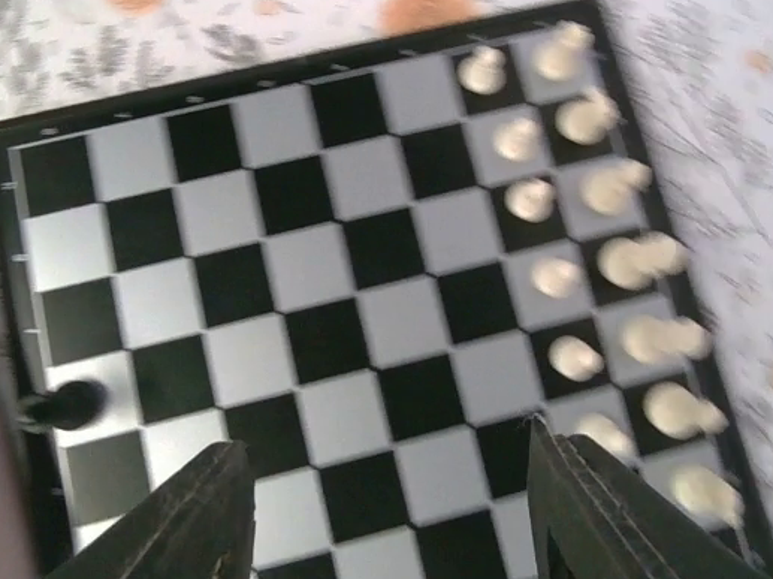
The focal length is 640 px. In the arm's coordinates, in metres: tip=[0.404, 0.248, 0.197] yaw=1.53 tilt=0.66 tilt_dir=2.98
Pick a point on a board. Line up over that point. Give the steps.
Board: at (271, 255)
Spot straight below the gripper: (371, 416)
Gap right in the picture ≈ -0.042 m
Gap up in the picture ≈ 0.065 m
Picture right, in the arm's axes = (cos(yaw), sin(yaw)) = (cos(1.53), sin(1.53)) = (0.041, 0.999)
Picture up, in the arm's axes = (-sin(yaw), cos(yaw)) = (-0.999, 0.041)
Move = gap right × picture right + gap up × picture up = -0.042 × (0.041, 0.999) + 0.065 × (-0.999, 0.041) = (-0.067, -0.039) m
New position = tip + move = (0.404, 0.248) + (-0.067, -0.039) = (0.337, 0.209) m
Distance to move = √((-0.067)² + (-0.039)²) = 0.078 m
Already lined up (within 0.02 m)? 0.078 ≥ 0.02, so no
